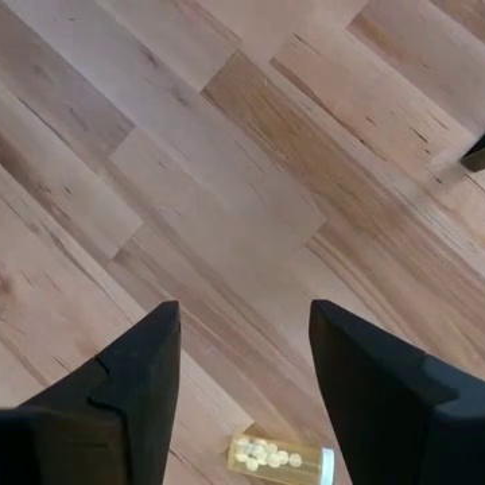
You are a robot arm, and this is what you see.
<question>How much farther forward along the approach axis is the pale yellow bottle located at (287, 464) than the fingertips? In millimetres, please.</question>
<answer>That'd be 118 mm.</answer>
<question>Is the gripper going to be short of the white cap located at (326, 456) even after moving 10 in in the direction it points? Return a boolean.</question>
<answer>False</answer>
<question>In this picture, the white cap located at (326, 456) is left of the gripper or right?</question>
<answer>My answer: right.</answer>
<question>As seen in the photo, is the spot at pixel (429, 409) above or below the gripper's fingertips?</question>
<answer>The spot at pixel (429, 409) appears below the gripper's fingertips in the photo.</answer>
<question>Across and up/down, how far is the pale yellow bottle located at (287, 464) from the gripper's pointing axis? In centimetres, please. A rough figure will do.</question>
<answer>It's 4 cm right and 18 cm down.</answer>
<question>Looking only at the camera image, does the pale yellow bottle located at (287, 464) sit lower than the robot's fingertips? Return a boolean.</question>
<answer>True.</answer>
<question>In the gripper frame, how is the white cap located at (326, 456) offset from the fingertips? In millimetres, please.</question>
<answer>Move 63 mm right, 169 mm down and 117 mm forward.</answer>
